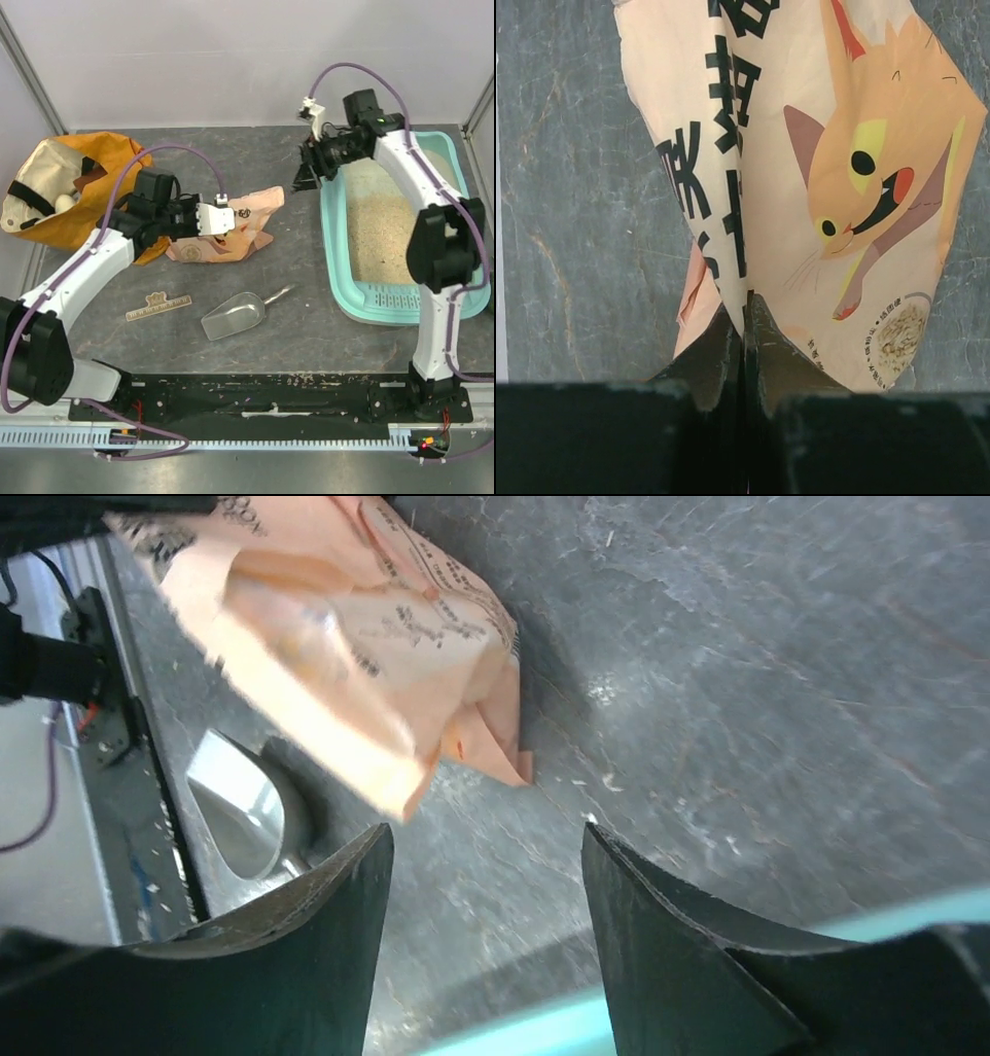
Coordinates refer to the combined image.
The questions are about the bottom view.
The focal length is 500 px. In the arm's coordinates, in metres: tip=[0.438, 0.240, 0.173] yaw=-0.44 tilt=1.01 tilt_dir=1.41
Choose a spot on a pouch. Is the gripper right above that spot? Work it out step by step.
Pouch: pixel (341, 650)
Where the gripper would land: (602, 822)
Error right in the image ≈ -0.054 m
Error up in the image ≈ 0.064 m
Image right, in the arm's axes = (cos(yaw), sin(yaw)) = (cos(-0.44), sin(-0.44)) = (0.905, -0.426)
Image up, in the arm's axes = (-sin(yaw), cos(yaw)) = (0.426, 0.905)
Move = error right * image right + error up * image up = -0.054 * (0.905, -0.426) + 0.064 * (0.426, 0.905) = (-0.022, 0.081) m
Goal = tip + move = (0.438, 0.240) + (-0.022, 0.081) = (0.416, 0.321) m
Length of the move = sqrt((-0.022)^2 + 0.081^2) = 0.084 m
Lined up (within 0.02 m)? 0.084 >= 0.02, so no
